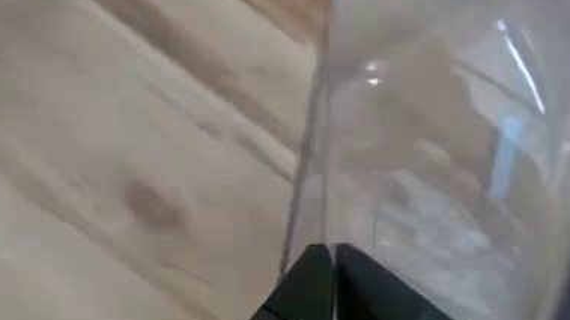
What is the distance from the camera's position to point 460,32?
0.240 meters

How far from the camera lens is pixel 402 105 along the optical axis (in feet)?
0.787

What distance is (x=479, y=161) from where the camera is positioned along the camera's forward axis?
9.42 inches

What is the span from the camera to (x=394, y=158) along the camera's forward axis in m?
0.240

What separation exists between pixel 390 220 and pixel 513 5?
122mm

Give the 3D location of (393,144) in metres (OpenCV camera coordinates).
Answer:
(0.053, -0.007, 0.240)

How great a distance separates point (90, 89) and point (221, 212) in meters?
0.091

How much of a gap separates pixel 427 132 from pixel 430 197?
1.26 inches

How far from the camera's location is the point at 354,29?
0.242 m

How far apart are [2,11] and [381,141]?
20.3cm

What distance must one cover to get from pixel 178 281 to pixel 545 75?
0.686ft

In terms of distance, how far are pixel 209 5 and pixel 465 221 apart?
0.166 meters

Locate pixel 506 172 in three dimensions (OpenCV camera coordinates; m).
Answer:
(0.110, 0.006, 0.240)

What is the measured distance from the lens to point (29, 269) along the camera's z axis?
245 millimetres

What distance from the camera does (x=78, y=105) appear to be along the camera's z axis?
247 mm

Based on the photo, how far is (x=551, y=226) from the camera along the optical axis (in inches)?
9.64

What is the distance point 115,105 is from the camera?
246mm

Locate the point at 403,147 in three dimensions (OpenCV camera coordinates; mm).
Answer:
(59, -6, 240)
